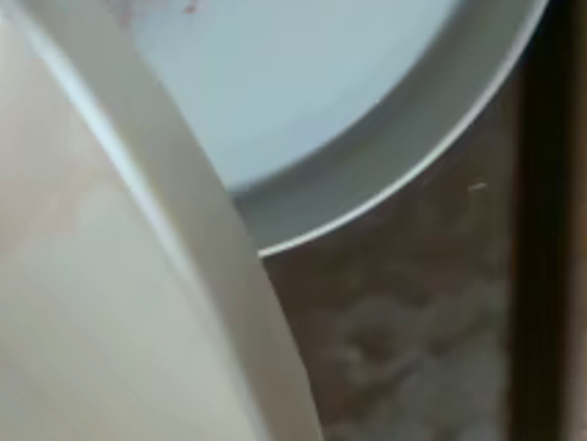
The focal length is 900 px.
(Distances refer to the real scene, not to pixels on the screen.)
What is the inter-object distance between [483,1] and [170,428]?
137 millimetres

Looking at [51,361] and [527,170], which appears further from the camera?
[527,170]

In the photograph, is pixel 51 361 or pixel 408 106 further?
pixel 408 106

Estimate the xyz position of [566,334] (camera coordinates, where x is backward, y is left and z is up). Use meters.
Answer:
(-0.213, -0.066, -0.027)

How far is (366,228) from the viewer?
0.216 metres

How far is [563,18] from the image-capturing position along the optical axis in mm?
215

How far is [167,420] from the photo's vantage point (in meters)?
0.099

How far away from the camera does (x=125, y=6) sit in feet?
0.686

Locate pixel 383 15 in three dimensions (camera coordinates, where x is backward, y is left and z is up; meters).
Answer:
(-0.206, -0.021, 0.047)

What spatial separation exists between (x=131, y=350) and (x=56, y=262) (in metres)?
0.012

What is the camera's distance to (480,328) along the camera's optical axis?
0.214 meters

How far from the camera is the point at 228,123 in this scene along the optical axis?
0.210 meters

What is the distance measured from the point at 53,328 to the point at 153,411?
14 millimetres

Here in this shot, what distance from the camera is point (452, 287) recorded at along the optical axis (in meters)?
0.215

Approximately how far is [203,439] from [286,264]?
0.393 ft

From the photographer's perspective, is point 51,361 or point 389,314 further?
point 389,314

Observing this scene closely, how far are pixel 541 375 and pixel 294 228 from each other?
0.070 metres

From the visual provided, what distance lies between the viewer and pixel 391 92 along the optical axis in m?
0.206

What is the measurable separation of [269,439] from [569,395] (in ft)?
0.452

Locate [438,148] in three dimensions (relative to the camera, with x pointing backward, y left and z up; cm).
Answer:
(-19.0, -3.1, 1.5)

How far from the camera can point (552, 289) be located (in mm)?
213
